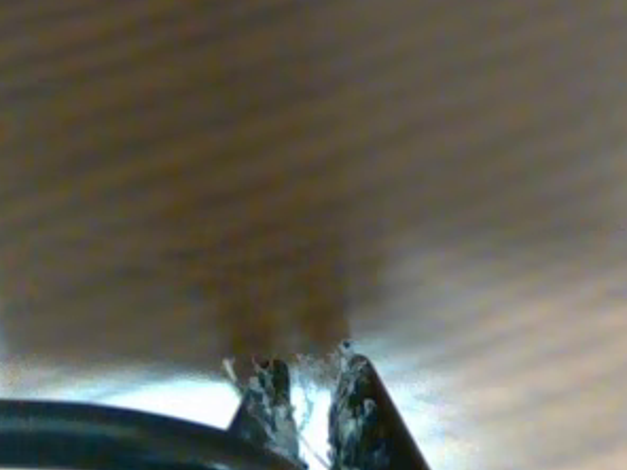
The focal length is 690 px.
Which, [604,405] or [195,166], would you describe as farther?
[604,405]

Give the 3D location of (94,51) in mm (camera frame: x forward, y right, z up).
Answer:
(87, -28, 24)

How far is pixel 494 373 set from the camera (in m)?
0.113

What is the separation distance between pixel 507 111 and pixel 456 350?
38 millimetres

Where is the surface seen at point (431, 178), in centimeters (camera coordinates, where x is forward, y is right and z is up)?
(10.0, 1.7, 0.8)

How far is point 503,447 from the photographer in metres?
0.118

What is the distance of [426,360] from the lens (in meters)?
0.110

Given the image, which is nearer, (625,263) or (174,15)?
(174,15)

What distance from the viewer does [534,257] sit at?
107mm

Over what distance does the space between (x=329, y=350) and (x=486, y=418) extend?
1.19 inches

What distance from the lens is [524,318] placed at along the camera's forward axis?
0.362ft

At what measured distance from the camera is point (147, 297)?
0.326 feet

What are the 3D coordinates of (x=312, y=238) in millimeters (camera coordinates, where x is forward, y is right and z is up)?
(100, 0, 0)

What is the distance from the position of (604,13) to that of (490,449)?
72 millimetres

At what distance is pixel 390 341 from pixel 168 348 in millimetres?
34

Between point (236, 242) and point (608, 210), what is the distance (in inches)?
2.26

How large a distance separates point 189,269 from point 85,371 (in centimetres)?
2.2

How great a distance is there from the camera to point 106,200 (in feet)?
0.307

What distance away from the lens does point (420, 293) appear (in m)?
0.106

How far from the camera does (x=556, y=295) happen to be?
0.110 m

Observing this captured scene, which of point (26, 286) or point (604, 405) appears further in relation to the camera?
point (604, 405)
